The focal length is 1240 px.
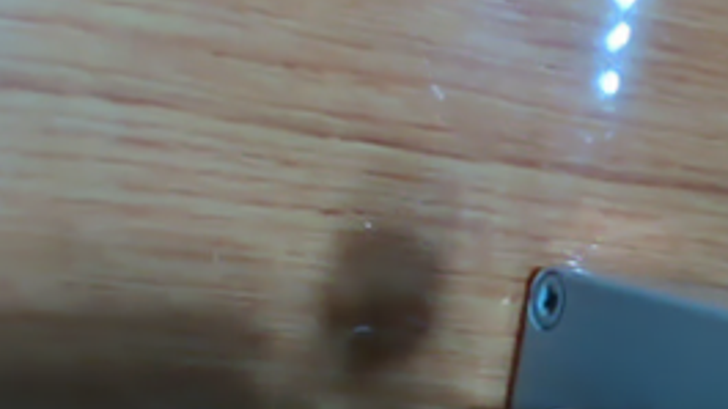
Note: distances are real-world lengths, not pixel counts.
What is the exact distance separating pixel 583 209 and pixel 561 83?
0.027 meters

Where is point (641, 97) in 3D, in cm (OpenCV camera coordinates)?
(5.9, -2.3, 26.6)

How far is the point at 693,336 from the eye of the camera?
0.692 ft

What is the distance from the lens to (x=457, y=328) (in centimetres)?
25.2

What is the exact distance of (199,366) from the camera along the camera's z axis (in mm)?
228

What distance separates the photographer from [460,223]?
250 millimetres

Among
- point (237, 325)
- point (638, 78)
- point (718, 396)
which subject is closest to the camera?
point (718, 396)

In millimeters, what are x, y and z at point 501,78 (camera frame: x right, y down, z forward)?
(28, -25, 251)

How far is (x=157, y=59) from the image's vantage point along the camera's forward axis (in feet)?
0.720

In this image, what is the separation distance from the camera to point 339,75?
0.771 feet

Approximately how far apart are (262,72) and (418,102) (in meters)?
0.033

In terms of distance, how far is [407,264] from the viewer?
0.246 m

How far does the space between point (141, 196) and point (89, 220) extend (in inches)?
0.40

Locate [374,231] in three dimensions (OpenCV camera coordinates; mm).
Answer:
(2, 5, 242)

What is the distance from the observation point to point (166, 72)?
8.67 inches

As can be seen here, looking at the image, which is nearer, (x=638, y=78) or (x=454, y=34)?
(x=454, y=34)

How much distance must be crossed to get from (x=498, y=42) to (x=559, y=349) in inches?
2.45

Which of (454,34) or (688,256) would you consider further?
(688,256)

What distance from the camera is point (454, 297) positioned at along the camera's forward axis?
25.1 cm

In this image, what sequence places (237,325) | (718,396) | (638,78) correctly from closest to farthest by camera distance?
(718,396) → (237,325) → (638,78)

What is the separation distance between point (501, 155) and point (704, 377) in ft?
0.217

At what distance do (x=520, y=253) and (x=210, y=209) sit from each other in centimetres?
6.8

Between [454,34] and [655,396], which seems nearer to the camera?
[655,396]
